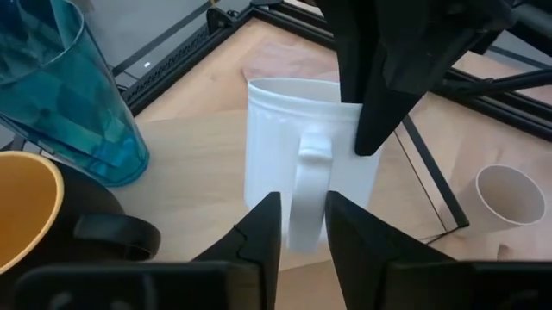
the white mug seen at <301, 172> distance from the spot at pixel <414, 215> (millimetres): 220
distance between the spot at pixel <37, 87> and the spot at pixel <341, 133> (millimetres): 178
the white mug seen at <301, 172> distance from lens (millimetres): 115
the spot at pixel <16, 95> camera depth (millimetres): 160
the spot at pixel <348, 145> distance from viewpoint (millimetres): 139
